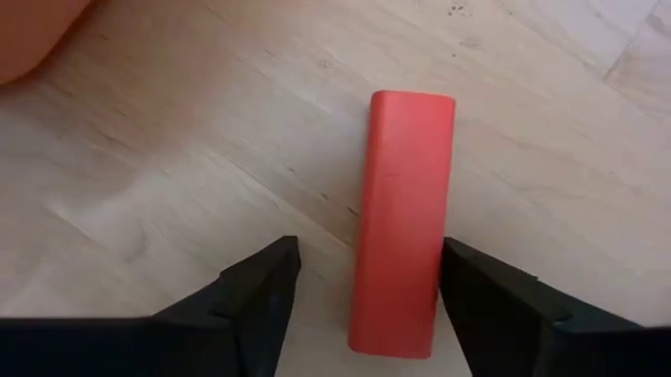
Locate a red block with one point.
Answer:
(404, 220)

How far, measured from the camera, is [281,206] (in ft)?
0.36

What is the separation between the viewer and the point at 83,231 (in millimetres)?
107

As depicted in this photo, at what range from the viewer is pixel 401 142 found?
0.308ft

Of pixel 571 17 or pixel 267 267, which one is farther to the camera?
pixel 571 17

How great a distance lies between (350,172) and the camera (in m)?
0.11

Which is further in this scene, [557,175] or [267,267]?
[557,175]

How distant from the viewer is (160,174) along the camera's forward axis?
0.11 m

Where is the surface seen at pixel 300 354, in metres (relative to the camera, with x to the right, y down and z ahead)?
(-0.012, 0.053, 0.109)

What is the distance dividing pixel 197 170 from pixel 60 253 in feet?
0.17

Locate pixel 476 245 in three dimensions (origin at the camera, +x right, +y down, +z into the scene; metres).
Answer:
(0.046, 0.018, 0.111)

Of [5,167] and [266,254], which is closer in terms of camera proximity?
[266,254]

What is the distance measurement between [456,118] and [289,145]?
0.06 meters

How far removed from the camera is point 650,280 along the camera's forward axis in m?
0.11

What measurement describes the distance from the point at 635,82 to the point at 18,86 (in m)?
0.20

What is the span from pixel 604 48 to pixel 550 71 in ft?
0.07

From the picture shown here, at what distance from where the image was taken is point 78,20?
10.9 centimetres

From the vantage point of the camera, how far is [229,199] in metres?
0.11
